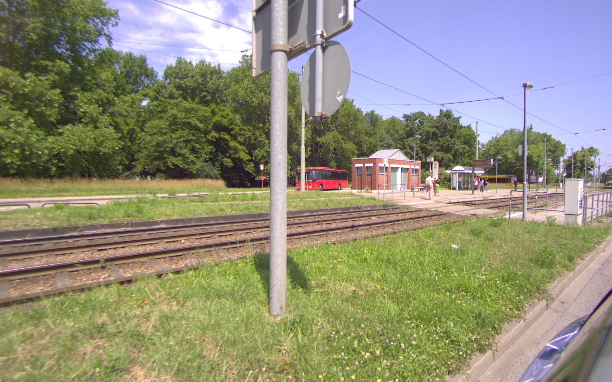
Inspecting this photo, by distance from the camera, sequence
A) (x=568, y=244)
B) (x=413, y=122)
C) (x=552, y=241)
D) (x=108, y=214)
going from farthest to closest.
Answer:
(x=413, y=122) → (x=108, y=214) → (x=552, y=241) → (x=568, y=244)

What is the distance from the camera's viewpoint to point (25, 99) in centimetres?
2556

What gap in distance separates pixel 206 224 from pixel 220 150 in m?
41.2

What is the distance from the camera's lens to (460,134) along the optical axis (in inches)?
2808

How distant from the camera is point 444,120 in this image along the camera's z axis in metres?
60.9

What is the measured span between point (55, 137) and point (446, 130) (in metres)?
61.1

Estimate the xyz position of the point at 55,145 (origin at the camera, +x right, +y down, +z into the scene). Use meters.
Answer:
(-19.78, -3.23, 25.44)

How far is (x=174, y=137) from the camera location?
136ft

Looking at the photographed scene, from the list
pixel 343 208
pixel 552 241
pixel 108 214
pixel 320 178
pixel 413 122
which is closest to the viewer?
pixel 552 241

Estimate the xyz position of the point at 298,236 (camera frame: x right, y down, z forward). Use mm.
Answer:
(-95, 1218, 8092)

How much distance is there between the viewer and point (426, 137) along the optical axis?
62.0 meters

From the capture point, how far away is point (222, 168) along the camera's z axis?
47273mm

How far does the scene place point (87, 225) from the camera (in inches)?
331

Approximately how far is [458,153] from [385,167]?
43069 millimetres

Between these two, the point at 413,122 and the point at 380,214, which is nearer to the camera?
the point at 380,214

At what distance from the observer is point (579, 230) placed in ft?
25.6

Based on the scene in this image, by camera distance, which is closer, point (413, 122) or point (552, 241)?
point (552, 241)

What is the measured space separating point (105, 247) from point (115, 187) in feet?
65.8

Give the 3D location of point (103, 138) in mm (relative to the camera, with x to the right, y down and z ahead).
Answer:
(-18677, -4461, 29807)

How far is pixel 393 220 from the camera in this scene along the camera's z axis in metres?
11.1

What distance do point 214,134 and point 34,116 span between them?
20.2 metres

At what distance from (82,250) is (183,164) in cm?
3618

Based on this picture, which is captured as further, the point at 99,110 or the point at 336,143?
the point at 336,143
